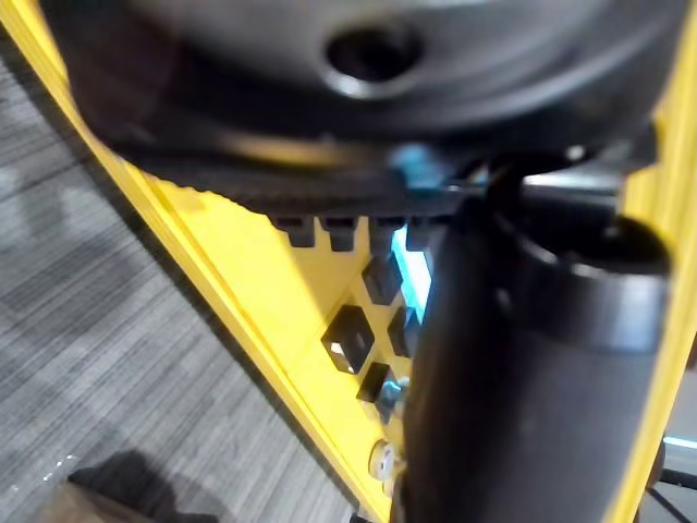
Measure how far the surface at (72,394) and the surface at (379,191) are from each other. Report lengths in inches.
~29.7 inches

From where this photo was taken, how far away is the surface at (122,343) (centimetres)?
63.3 centimetres or so.

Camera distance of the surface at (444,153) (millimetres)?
Roughly 49 millimetres.

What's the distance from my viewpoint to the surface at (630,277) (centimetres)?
3.7 centimetres, roughly.

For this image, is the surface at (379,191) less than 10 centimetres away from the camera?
yes

